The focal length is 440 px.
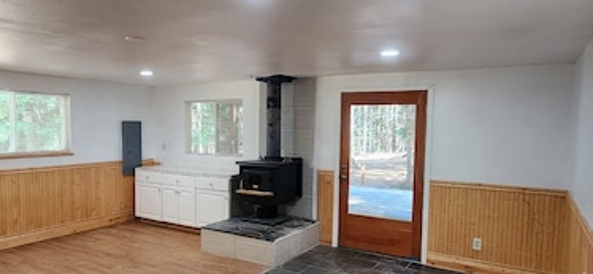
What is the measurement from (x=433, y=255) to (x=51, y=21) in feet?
14.2

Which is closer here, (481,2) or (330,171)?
(481,2)

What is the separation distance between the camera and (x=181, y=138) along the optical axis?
6651 mm

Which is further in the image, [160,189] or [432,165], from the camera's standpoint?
[160,189]

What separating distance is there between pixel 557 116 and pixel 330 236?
2.71m

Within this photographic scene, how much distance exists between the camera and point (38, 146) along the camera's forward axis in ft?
17.7

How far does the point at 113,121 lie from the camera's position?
6.26 m

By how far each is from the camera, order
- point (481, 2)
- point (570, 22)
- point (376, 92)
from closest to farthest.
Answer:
point (481, 2), point (570, 22), point (376, 92)

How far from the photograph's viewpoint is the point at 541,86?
451 cm

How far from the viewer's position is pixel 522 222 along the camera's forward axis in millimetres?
4586

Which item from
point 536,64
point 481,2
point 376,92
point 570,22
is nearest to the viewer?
point 481,2

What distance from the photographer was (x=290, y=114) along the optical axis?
5712 millimetres

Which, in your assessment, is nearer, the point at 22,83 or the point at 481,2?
the point at 481,2

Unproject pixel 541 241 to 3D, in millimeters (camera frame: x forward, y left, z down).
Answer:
(4513, -2340, 1021)

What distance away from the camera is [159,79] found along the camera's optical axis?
599 cm

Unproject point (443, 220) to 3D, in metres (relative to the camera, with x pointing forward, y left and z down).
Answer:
(4.97, -1.57, 0.92)

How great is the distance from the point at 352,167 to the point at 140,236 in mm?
2928

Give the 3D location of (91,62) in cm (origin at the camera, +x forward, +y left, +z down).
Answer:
(425, 207, -75)

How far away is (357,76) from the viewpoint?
210 inches

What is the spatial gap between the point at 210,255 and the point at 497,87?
3.52m

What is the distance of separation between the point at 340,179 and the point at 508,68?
214cm

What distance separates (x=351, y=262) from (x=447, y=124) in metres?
1.82

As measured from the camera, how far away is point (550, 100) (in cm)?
448
